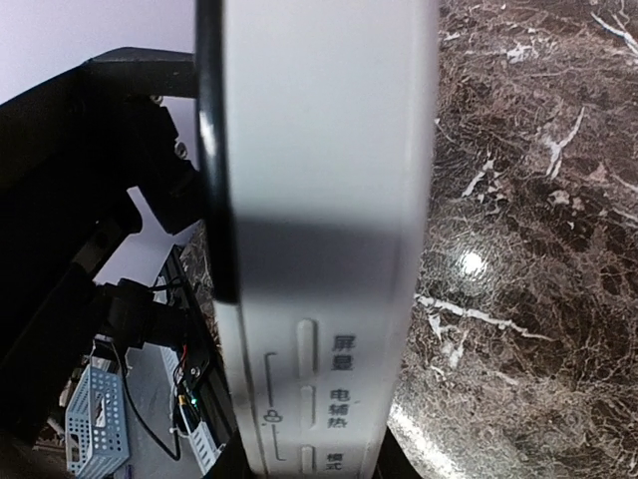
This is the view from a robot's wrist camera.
Prompt: I'd like to know which is nearer the camera: the surface at (448, 121) or the surface at (575, 335).
Response: surface at (575, 335)

Prompt: Work out how far the surface at (603, 263) is from the camera's viewpoint. (in meters) Round it. Leave out the unit.
Response: 0.16

Prompt: For the surface at (179, 82) and the surface at (369, 409), how much farther from the camera is the first in meters? Round it. Leave out the unit.
Response: 0.03

